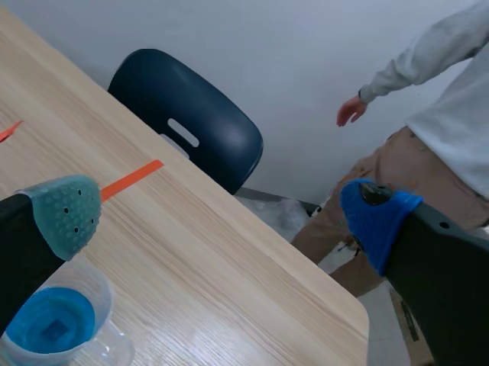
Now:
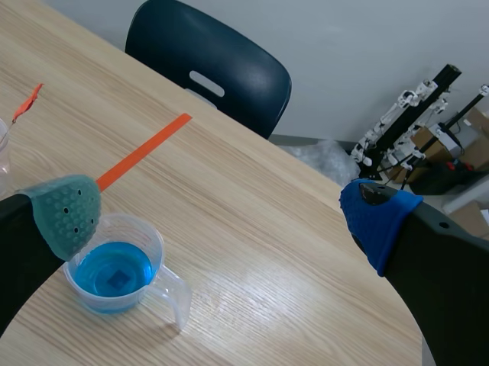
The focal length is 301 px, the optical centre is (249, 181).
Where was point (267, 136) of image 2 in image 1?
[234, 192]
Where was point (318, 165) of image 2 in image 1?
[280, 223]
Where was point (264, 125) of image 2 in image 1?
[233, 181]
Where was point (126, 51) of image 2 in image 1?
[109, 90]
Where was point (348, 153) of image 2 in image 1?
[309, 215]
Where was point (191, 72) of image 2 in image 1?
[169, 120]
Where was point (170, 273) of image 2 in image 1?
[114, 329]
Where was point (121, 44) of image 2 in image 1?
[105, 83]
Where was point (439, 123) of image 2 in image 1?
hidden
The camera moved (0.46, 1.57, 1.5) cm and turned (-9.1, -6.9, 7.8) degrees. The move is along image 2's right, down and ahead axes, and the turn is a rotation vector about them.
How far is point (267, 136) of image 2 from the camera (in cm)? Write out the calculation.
Match in image 1: (234, 192)
Lens distortion: small
Without the rotation = (234, 192) rotated by (9.1, 6.9, -7.8) degrees = (269, 144)
Parallax in y = 144 - 136 = 8 px, too small to triangulate
Estimated depth ≈ 72.6 cm
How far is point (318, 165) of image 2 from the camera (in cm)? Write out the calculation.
Match in image 1: (280, 223)
Lens distortion: small
Without the rotation = (280, 223) rotated by (9.1, 6.9, -7.8) degrees = (319, 168)
Parallax in y = 168 - 165 = 3 px, too small to triangulate
Estimated depth ≈ 172.2 cm
